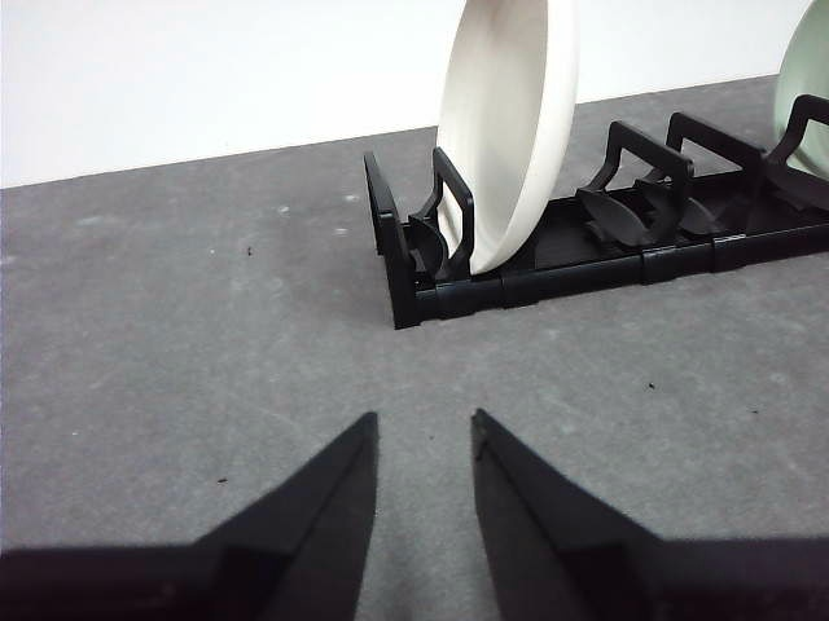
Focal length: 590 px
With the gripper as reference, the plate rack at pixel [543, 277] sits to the right.
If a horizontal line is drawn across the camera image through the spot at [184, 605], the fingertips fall above it.
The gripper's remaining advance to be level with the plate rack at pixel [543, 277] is 23.9 cm.
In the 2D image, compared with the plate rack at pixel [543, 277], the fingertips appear lower.
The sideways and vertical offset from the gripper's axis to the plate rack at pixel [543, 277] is 7.5 cm to the right and 3.8 cm down.
